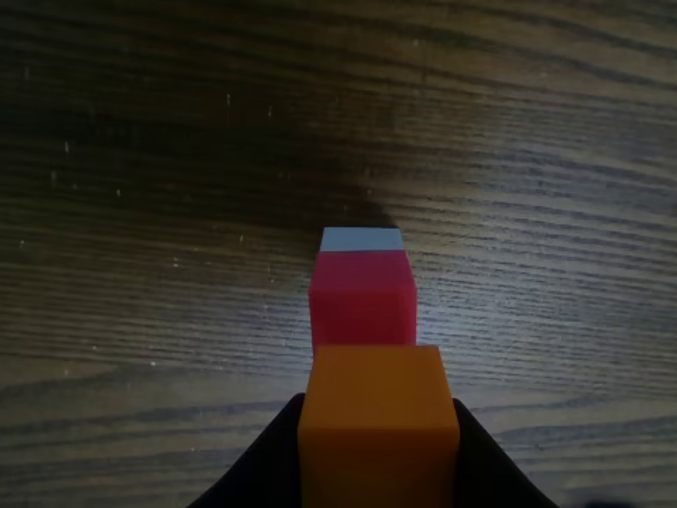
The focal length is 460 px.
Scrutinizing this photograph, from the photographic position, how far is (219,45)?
14.0 centimetres

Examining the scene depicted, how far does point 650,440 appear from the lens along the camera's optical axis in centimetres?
18.4

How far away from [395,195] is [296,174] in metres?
0.033

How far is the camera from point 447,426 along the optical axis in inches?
2.99

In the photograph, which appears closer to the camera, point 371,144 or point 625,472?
point 371,144

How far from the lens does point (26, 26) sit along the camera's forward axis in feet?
0.458

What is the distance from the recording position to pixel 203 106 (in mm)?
145

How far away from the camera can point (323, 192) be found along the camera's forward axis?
0.153 m

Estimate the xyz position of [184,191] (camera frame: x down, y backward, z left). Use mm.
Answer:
(-21, -154, 50)

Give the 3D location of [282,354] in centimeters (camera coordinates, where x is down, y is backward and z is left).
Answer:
(3.8, -17.3, 2.0)

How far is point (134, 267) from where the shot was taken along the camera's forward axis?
0.534 feet

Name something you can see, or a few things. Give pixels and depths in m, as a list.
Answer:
- red cube [363, 299]: 0.108 m
- orange cube [380, 415]: 0.078 m

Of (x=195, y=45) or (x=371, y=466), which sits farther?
(x=195, y=45)

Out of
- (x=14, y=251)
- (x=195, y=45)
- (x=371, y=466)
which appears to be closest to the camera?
(x=371, y=466)

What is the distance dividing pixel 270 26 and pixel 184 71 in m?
0.030

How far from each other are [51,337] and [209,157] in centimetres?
9.0

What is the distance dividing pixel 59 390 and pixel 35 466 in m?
0.040

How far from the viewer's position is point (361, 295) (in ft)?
0.355
